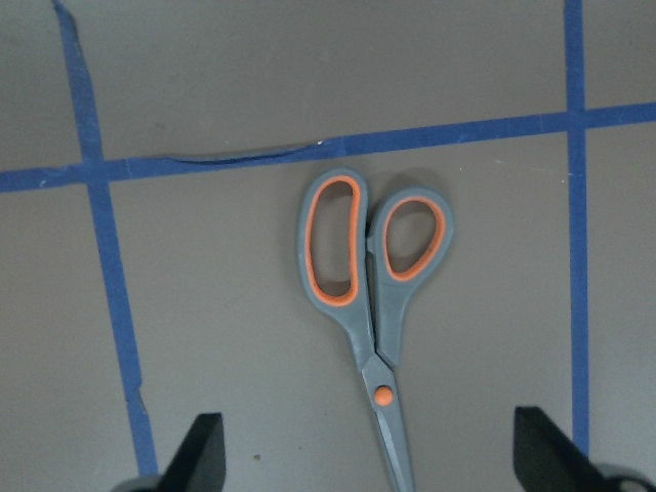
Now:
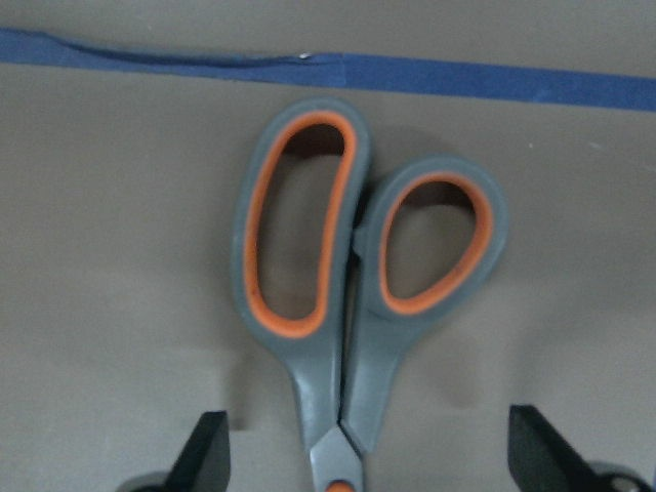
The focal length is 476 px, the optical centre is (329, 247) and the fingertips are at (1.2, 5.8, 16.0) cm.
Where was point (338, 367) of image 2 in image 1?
[370, 318]
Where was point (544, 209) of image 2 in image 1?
[474, 205]
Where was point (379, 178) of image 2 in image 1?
[375, 205]
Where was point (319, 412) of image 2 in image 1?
[363, 346]
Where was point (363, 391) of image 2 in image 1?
[386, 329]
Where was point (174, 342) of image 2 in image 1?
[269, 321]
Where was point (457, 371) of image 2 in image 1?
[440, 309]
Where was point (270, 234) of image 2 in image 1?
[316, 248]
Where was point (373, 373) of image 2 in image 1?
[391, 318]
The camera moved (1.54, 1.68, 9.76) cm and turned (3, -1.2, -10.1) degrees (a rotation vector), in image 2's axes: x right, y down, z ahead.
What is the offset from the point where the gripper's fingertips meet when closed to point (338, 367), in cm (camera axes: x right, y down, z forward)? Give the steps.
Same point in image 1: (370, 318)
Lens distortion: small
With the camera's turn undone = (370, 318) rotated by (-3, 1.2, 10.1) degrees = (365, 351)
Disparity in x = 365 - 338 = 27 px
Pixels from centre = 365 - 329 = 36 px
Depth = (focal length · move right - pixels from centre · move ahead) / disparity = (476 · 1.54 - 36 · 9.76) / 27 = (733.04 - 351.36) / 27 = 381.68 / 27 = 14.1 cm
Right of the camera = (x - centre x) · depth / focal length = (338 - 329) · 14.1 / 476 = 0.3 cm
Down from the camera = (y - centre y) · depth / focal length = (367 - 247) · 14.1 / 476 = 3.6 cm
From the fingertips = (right, down, depth) - fingertips = (0.3, 3.6, 14.1) - (1.2, 5.8, 16.0) = (-0.9, -2.2, -1.9) cm
Between the fingers? no
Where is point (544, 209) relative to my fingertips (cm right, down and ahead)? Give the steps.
Same point in image 1: (474, 205)
Lens distortion: small
With the camera's turn undone = (474, 205) rotated by (-3, 1.2, 10.1) degrees = (488, 257)
Disparity in x = 488 - 544 = -56 px
Pixels from centre = 488 - 329 = 159 px
Depth = (focal length · move right - pixels from centre · move ahead) / disparity = (476 · 1.54 - 159 · 9.76) / (-56) = (733.04 - 1551.84) / (-56) = -818.8 / (-56) = 14.6 cm
Right of the camera = (x - centre x) · depth / focal length = (544 - 329) · 14.6 / 476 = 6.6 cm
Down from the camera = (y - centre y) · depth / focal length = (209 - 247) · 14.6 / 476 = -1.2 cm
From the fingertips = (right, down, depth) - fingertips = (6.6, -1.2, 14.6) - (1.2, 5.8, 16.0) = (5.4, -7.0, -1.4) cm
Between the fingers? no
